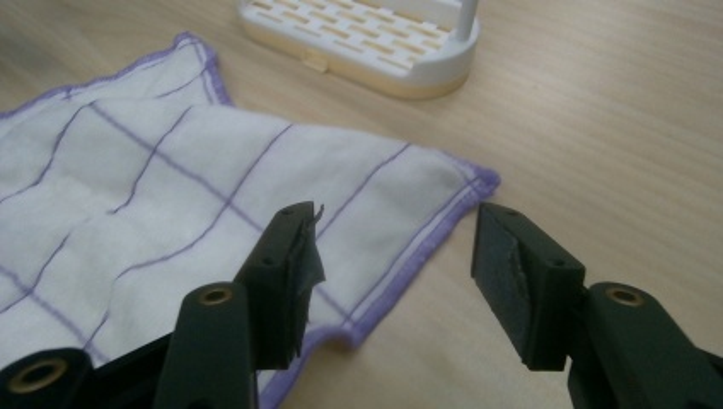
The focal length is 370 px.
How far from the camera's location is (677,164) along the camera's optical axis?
0.591 feet

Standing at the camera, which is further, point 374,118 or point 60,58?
point 60,58

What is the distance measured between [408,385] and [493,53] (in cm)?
19.7

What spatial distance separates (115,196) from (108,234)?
22mm

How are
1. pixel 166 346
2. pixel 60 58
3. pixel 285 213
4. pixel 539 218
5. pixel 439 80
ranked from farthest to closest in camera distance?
1. pixel 60 58
2. pixel 439 80
3. pixel 539 218
4. pixel 285 213
5. pixel 166 346

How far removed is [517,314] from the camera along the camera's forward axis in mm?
78

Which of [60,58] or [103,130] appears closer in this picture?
[103,130]

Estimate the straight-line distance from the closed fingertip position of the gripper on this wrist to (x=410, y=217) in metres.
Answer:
0.062

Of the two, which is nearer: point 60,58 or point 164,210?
point 164,210

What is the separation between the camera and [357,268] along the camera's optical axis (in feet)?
0.532

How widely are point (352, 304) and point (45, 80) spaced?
25.4cm

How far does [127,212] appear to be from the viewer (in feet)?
0.609

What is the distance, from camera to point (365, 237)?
0.556 feet

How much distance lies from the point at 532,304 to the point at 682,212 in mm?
147

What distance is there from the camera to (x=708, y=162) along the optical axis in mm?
179

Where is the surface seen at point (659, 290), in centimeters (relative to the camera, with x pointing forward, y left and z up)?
(14.9, -12.2, -3.4)

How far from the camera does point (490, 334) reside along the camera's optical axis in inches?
5.68

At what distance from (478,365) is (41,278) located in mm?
196

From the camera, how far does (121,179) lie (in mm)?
196

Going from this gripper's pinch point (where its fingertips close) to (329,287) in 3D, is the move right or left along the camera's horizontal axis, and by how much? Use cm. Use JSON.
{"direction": "left", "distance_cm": 2.2}

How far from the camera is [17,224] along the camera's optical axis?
7.29 inches

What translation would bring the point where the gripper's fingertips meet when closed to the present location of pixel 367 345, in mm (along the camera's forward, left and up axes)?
(33, 6, -47)

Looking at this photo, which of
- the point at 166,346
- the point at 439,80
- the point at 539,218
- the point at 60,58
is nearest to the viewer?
the point at 166,346

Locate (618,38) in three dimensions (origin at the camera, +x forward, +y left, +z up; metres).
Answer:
(0.230, -0.162, 0.105)

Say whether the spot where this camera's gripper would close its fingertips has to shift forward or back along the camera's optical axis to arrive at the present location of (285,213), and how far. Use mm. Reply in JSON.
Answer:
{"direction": "back", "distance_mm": 18}

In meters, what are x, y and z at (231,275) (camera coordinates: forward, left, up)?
(0.164, 0.057, -0.031)

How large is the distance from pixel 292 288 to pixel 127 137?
18.5 centimetres
